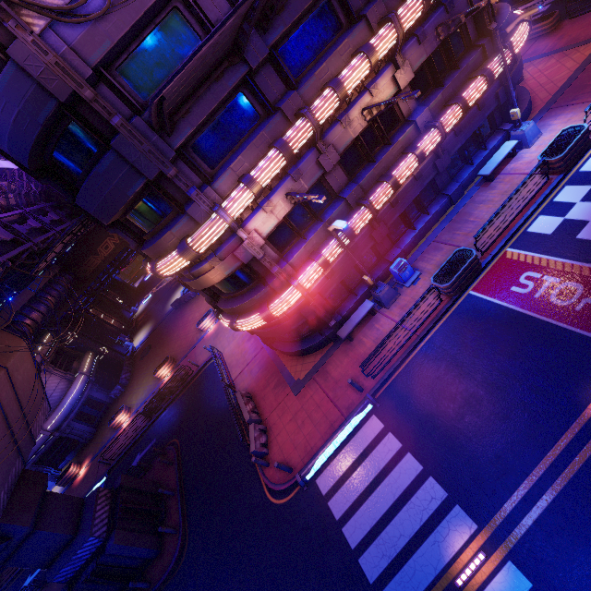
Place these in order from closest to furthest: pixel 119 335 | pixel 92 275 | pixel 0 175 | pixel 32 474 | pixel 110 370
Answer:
pixel 32 474 → pixel 0 175 → pixel 92 275 → pixel 110 370 → pixel 119 335

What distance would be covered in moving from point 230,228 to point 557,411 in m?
12.9

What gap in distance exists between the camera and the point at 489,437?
9.74 m

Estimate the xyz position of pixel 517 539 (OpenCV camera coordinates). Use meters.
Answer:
(6.04, 6.64, 8.03)

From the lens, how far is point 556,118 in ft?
51.9

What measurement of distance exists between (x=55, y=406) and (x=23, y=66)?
31.6m

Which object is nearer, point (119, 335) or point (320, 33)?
point (320, 33)

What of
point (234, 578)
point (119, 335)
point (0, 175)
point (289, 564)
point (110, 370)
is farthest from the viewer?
point (119, 335)

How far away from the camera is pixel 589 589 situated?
22.5 ft

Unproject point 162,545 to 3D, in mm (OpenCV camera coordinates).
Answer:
(-7119, 13419, 15875)

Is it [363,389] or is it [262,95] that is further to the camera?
[363,389]

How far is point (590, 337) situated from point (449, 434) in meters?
5.53

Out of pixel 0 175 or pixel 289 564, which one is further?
pixel 0 175

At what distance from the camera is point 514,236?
13477mm

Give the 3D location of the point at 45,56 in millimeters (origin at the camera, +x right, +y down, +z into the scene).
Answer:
(-7053, -6740, 8344)

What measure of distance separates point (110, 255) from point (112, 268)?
4832 mm

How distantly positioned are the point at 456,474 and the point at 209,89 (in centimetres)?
1559

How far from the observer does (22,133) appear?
945 centimetres

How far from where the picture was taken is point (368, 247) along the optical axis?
15.6 meters

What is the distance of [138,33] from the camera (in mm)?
9539

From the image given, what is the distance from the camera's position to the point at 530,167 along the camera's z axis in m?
15.0

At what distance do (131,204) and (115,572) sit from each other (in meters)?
18.1

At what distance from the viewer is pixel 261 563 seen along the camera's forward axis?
12.1 metres
